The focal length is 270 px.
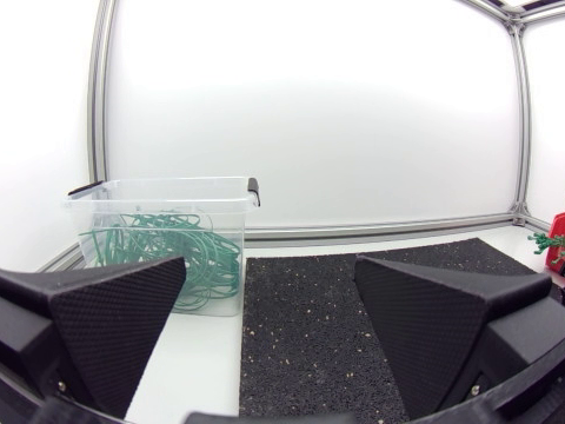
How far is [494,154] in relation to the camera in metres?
0.675

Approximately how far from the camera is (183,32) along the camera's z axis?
1.655 ft

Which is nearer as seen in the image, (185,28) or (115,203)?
(115,203)

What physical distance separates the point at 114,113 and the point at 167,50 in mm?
207

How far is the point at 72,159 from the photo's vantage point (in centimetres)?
44.2

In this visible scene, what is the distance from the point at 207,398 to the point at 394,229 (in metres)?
0.578

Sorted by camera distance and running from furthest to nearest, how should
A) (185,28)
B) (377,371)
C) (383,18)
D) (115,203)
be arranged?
(383,18) → (185,28) → (115,203) → (377,371)

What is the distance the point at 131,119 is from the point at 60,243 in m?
0.339

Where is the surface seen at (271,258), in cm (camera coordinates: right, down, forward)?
(-2.2, 9.3, 52.5)

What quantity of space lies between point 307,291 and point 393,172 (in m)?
0.416

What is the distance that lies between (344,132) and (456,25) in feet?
1.831

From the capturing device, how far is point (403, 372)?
0.076m

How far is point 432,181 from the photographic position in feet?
2.204

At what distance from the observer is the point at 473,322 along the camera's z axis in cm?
4.7

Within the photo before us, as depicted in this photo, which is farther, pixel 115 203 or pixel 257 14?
pixel 257 14

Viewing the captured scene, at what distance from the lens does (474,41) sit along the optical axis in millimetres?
566

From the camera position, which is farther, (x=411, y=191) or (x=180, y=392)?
(x=411, y=191)

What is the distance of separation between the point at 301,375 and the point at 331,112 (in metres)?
0.547

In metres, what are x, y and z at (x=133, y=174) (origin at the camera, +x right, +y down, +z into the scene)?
(-0.369, -0.087, 0.586)

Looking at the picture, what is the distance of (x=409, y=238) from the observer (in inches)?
25.69

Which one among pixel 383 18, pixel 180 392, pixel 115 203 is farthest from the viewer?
pixel 383 18

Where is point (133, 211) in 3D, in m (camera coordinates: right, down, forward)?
(-0.180, 0.002, 0.288)

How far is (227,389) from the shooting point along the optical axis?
23.0 centimetres
